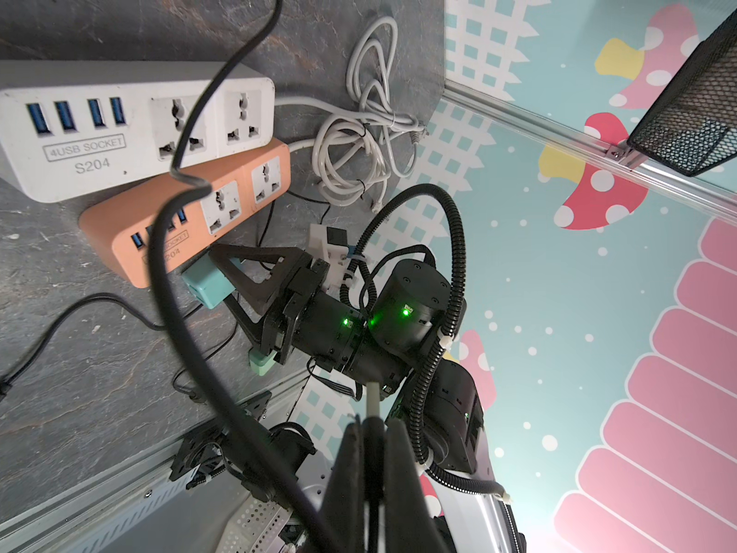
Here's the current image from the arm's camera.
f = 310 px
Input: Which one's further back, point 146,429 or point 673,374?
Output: point 673,374
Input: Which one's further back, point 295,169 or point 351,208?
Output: point 351,208
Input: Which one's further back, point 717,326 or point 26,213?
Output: point 717,326
